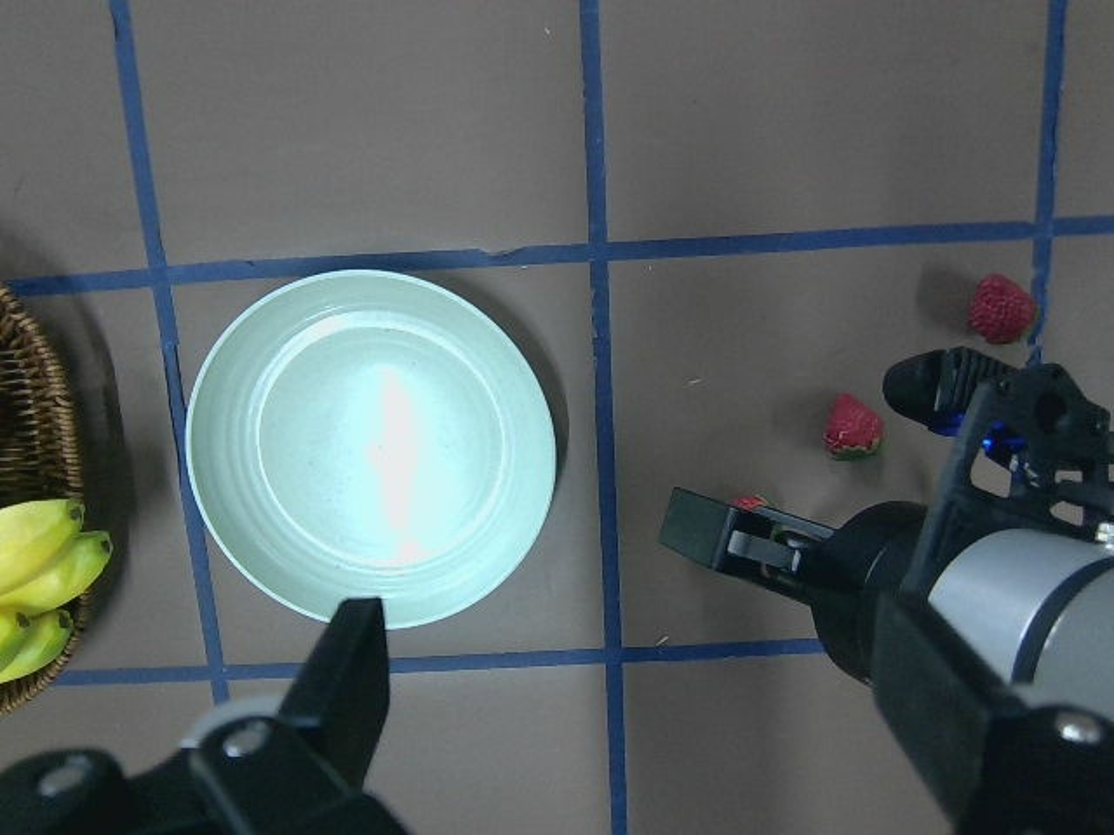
From the image, the width of the small red strawberry @ (1003, 312) is estimated at 33 millimeters.
Relative to the camera, the plate sits at a depth of 458 millimeters.
